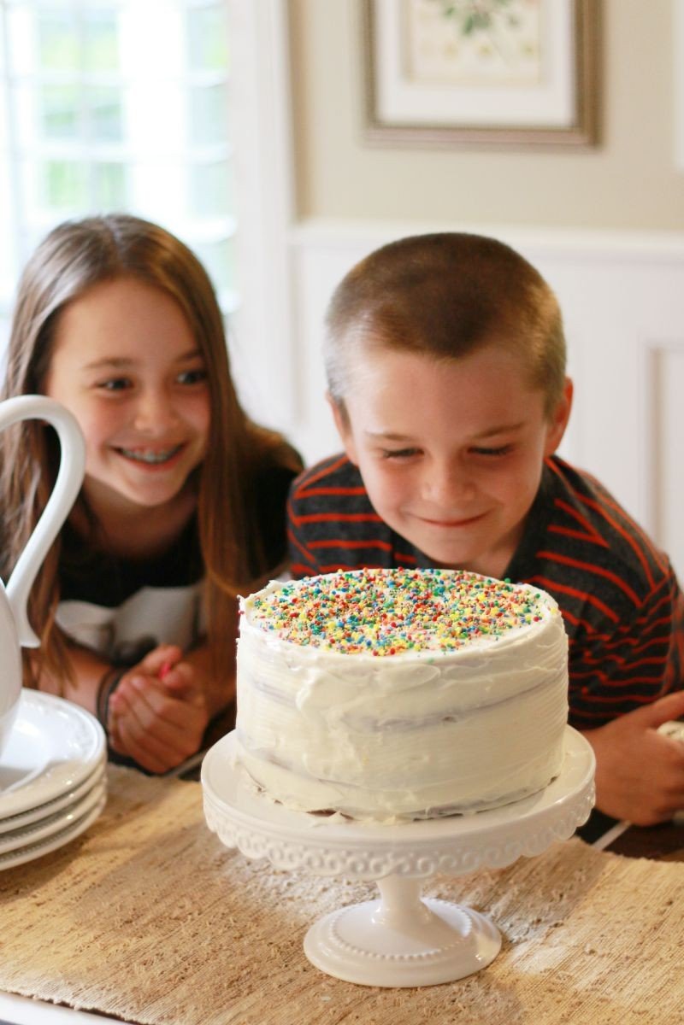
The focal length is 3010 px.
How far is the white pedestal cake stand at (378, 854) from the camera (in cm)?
151.3
